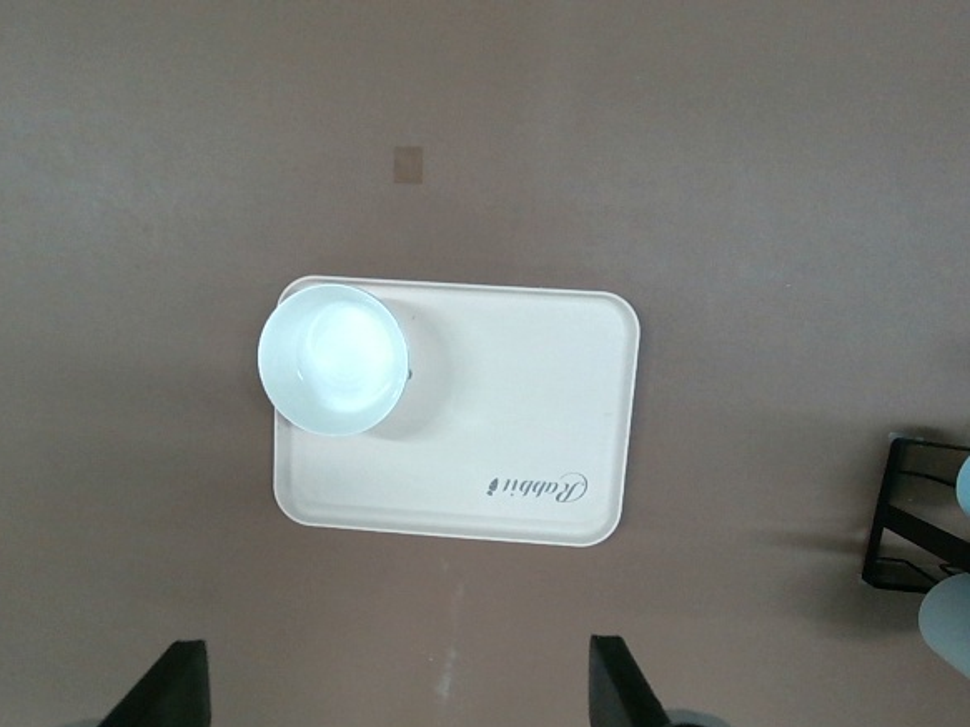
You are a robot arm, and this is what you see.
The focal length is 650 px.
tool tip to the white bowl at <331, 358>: 40 centimetres.
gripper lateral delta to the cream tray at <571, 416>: Right 12 centimetres.
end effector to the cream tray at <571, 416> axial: 39 centimetres.
